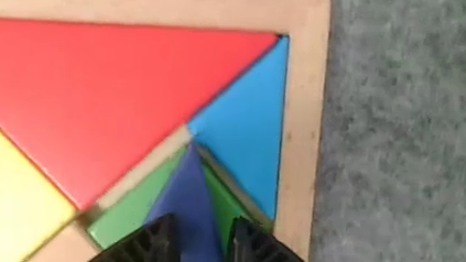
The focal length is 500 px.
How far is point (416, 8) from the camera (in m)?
0.124
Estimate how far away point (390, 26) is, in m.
0.125
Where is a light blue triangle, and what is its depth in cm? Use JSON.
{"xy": [249, 138], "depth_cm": 13.3}
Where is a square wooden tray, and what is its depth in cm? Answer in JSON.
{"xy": [304, 110], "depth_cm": 13.0}
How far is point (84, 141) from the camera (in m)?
0.137
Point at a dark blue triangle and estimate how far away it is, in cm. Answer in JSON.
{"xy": [188, 193], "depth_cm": 13.3}
